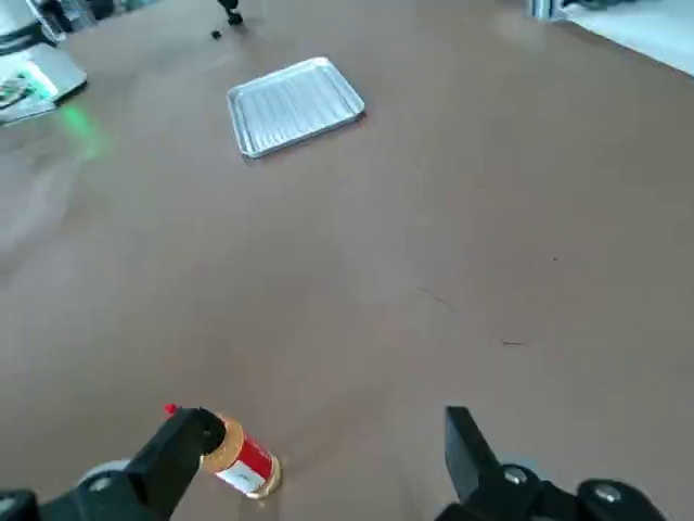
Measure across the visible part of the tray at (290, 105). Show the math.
True span: about 20.2 cm
Edge pixels: (234, 126), (348, 83)
Span in pixels = sqrt((348 - 234)^2 + (126 - 83)^2) = 122 px
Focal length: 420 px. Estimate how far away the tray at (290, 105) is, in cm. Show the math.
Distance = focal length * true span / span in pixels = 420 * 20.2 / 122 = 69.5 cm
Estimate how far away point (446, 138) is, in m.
0.548
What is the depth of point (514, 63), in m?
0.637
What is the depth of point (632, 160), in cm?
44.5
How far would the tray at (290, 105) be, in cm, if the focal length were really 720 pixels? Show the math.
Distance = focal length * true span / span in pixels = 720 * 20.2 / 122 = 119.2 cm
